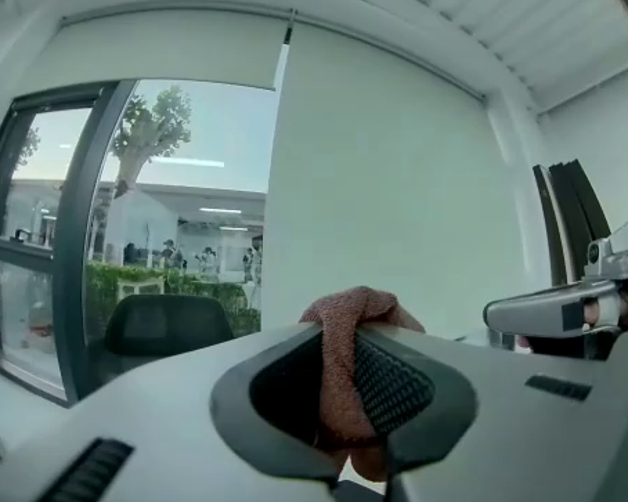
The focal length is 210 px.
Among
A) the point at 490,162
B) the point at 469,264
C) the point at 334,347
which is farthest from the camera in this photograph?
the point at 490,162

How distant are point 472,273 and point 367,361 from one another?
1.211m

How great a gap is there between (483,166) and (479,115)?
54.8 centimetres

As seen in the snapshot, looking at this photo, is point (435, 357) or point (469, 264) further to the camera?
point (469, 264)

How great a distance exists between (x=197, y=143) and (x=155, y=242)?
43.6 cm

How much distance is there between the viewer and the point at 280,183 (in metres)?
0.767

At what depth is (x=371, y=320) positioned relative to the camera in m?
0.106

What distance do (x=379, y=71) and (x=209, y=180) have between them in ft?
3.770

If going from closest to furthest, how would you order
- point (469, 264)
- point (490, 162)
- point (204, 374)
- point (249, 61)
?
1. point (204, 374)
2. point (249, 61)
3. point (469, 264)
4. point (490, 162)

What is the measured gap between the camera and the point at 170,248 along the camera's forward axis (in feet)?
2.442

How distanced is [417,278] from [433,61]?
5.284ft

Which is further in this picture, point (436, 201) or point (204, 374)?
point (436, 201)

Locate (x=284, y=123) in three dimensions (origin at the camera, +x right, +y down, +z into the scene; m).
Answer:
(-0.136, -0.534, 0.784)

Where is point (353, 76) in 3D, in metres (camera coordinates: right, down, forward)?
(0.199, -0.945, 0.887)

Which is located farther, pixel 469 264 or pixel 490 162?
pixel 490 162

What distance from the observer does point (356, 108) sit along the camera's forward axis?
0.872 metres

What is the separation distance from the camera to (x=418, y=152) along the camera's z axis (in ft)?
3.085

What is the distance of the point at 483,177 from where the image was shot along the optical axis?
1.069 m

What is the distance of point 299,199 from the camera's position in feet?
2.557

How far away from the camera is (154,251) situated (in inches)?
28.80

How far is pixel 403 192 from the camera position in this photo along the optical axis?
89.3 centimetres

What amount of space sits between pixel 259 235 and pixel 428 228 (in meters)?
0.768

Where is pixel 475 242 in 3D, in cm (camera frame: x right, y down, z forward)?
(90.9, -2.2, 99.0)
